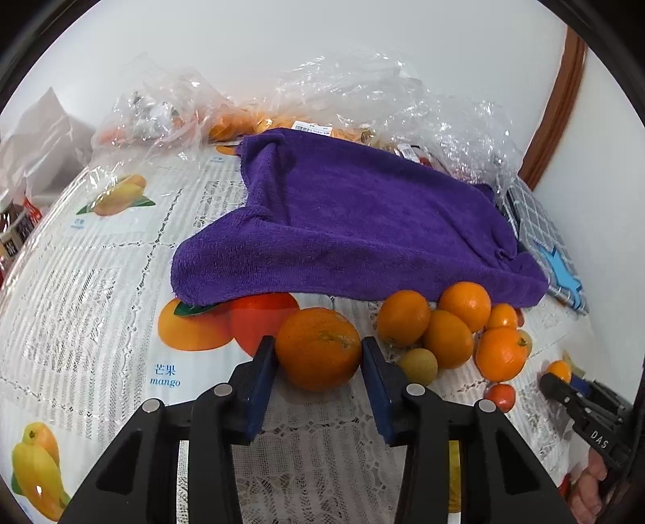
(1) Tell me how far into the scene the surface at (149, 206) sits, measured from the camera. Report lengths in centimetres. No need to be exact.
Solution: About 17 centimetres
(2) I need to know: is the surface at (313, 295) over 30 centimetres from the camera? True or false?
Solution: False
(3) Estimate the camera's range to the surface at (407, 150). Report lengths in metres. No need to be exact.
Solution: About 0.33 metres
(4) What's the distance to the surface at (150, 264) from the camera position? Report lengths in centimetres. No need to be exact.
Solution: About 14 centimetres
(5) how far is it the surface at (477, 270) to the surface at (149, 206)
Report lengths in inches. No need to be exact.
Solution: About 11 inches
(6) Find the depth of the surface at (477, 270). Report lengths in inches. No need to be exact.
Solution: About 6 inches
